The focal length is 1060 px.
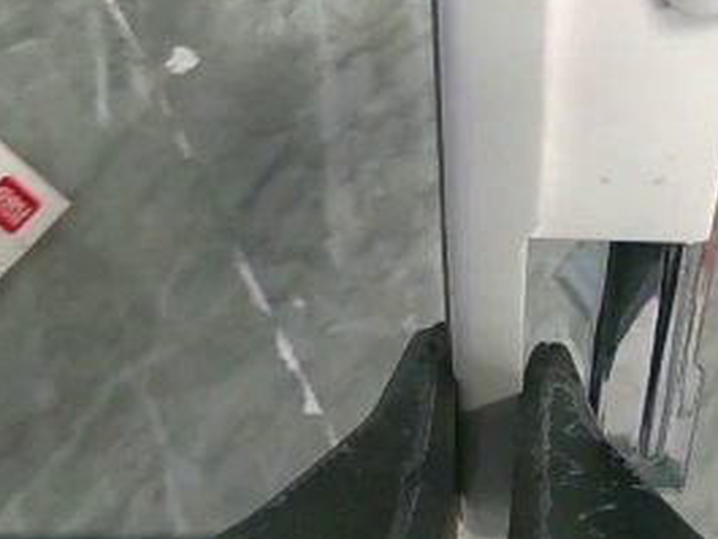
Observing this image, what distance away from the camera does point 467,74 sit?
91 mm

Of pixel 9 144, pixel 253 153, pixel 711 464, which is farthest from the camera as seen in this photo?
pixel 711 464

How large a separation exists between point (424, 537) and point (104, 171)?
17.0 centimetres

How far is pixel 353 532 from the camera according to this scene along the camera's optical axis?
0.083m

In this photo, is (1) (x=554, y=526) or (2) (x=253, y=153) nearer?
(1) (x=554, y=526)

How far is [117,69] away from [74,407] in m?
0.072

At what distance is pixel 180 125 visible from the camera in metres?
0.244

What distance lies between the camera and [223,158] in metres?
0.249

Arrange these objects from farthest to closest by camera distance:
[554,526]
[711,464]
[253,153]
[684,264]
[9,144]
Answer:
[711,464] → [253,153] → [9,144] → [684,264] → [554,526]

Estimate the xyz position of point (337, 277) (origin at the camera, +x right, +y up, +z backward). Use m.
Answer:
(-0.004, -0.002, -0.263)

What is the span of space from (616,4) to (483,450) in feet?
0.143

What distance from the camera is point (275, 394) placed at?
25.4 cm

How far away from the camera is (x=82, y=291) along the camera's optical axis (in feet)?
0.766

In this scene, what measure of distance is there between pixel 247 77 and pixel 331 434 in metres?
0.087

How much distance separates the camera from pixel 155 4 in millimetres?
242

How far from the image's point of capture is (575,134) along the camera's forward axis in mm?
97

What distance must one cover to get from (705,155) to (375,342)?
0.575 feet

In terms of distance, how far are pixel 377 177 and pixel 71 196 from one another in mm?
74

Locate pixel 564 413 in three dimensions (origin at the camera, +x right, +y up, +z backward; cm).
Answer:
(2.2, -1.5, -11.1)

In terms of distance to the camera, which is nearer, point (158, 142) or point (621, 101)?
point (621, 101)

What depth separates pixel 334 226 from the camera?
0.263 m

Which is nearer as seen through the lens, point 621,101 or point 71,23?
point 621,101

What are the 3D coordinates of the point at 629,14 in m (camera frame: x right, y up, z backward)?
(0.023, 0.022, -0.088)
